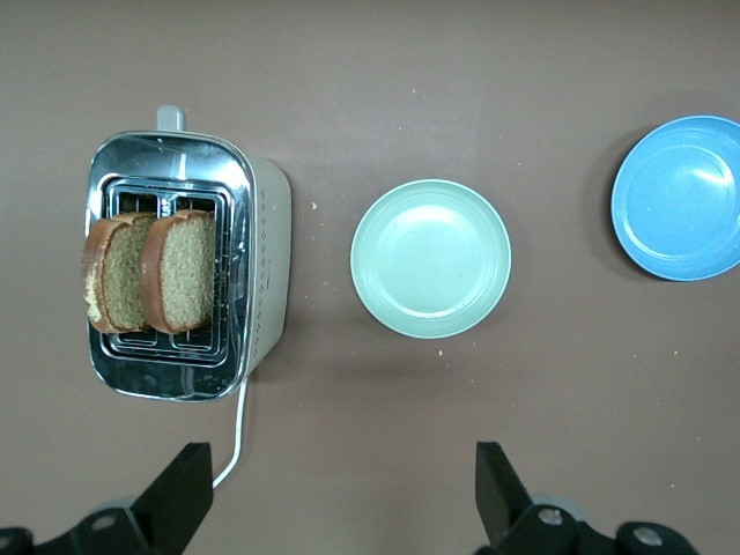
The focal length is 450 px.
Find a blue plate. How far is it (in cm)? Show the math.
Pixel: (674, 197)
Endpoints: (675, 120), (675, 280)
Size in the image = 280 - 120 = 160 px
Actual size ~ 19.4 cm
Distance = focal length * actual size / size in the image = 450 * 19.4 / 160 = 54.6 cm
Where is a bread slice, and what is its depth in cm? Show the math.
Pixel: (178, 254)
Endpoints: (178, 211), (178, 332)
Size in the image = 332 - 211 = 121 px
Actual size ~ 10.5 cm
Distance = focal length * actual size / size in the image = 450 * 10.5 / 121 = 39.0 cm
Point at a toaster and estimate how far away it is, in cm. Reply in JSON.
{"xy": [165, 170], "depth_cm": 39.0}
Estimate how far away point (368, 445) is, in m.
0.618
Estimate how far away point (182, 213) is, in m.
0.387
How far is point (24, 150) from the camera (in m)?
0.570
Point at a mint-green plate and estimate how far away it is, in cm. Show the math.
Pixel: (430, 260)
Endpoints: (350, 259), (510, 259)
Size in the image = 510 - 350 = 160 px
Actual size ~ 19.8 cm
Distance = focal length * actual size / size in the image = 450 * 19.8 / 160 = 55.7 cm
